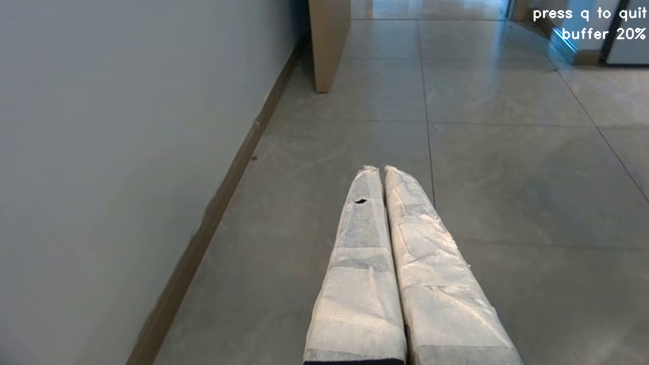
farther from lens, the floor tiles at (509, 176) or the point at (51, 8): the floor tiles at (509, 176)
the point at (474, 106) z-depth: 163cm
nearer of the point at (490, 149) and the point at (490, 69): the point at (490, 149)
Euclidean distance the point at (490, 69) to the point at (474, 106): 39cm
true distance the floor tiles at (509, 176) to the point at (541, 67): 93cm
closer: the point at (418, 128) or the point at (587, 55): the point at (418, 128)
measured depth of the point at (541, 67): 190cm
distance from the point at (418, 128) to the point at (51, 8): 117cm
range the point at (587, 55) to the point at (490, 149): 93cm
